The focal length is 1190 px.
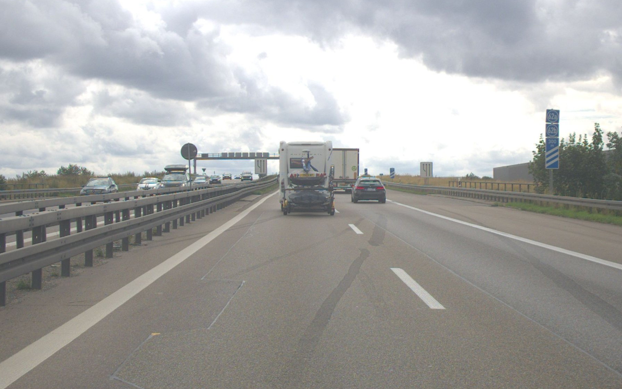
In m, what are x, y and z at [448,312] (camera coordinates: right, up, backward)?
(1.50, -1.28, -13.04)

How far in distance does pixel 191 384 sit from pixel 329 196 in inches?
1320

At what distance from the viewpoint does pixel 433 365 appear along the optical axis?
9.49 meters

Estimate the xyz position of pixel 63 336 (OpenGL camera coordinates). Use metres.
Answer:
(-2.33, -1.33, -11.21)

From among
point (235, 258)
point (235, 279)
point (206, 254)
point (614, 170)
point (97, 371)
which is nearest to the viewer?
point (97, 371)

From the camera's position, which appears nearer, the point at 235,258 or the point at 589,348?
the point at 589,348

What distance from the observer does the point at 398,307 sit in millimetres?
13570

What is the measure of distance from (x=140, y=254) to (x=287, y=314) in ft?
32.6

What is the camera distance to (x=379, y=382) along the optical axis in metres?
8.79

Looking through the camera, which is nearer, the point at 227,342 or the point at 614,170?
the point at 227,342

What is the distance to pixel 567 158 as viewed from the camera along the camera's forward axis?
57.8 m

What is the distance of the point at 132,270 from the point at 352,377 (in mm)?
10300

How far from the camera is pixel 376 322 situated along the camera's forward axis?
12284 mm

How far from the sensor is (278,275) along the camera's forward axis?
17820 mm

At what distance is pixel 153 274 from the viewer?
17895 mm

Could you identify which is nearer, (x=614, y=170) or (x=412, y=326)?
(x=412, y=326)

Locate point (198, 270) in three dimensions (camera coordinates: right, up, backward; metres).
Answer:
(-1.76, -1.19, -18.67)

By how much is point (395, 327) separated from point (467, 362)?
222cm

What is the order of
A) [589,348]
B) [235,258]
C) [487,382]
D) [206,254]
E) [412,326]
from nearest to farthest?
[487,382]
[589,348]
[412,326]
[235,258]
[206,254]

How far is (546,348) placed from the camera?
1015 centimetres

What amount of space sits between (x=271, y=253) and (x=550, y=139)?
45.7 metres

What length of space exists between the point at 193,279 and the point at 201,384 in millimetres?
8610

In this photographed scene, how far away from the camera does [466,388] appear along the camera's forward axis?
8.56m
